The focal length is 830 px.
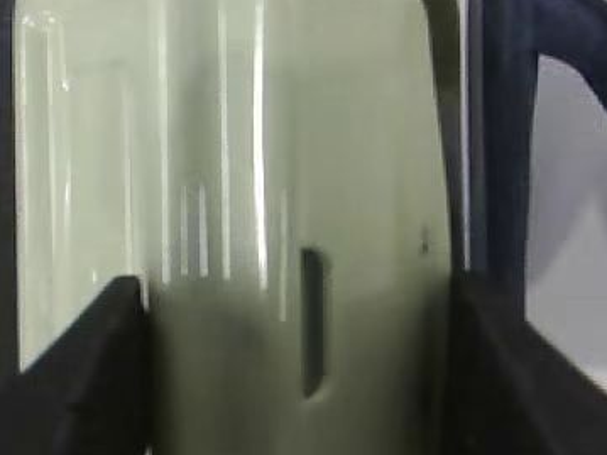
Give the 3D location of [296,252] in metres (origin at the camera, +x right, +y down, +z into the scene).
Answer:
(-0.001, 0.003, 0.090)

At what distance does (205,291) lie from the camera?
9.7 centimetres

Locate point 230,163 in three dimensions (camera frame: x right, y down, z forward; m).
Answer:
(-0.008, -0.007, 0.092)

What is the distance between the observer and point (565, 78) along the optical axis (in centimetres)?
30.2

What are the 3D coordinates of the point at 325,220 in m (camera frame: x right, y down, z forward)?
(0.002, -0.001, 0.091)

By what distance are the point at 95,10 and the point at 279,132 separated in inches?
1.83

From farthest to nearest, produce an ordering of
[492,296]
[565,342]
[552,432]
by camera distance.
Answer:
1. [565,342]
2. [492,296]
3. [552,432]

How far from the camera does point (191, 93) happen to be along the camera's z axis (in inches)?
3.74

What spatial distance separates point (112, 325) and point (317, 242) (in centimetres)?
2.7

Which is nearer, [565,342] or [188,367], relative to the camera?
[188,367]

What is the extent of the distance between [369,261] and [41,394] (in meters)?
0.037

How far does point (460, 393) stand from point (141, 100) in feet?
0.177

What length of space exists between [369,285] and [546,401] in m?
0.022

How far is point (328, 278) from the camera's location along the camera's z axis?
9.2 cm

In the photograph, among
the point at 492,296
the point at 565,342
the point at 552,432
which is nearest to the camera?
the point at 552,432

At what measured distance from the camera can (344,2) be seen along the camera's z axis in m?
0.090

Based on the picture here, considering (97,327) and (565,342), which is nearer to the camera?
(97,327)

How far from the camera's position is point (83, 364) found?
0.299 ft

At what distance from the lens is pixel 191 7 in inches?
3.68

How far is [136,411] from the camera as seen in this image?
0.104 m

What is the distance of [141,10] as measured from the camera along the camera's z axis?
0.340 ft

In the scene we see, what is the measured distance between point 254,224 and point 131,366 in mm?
24
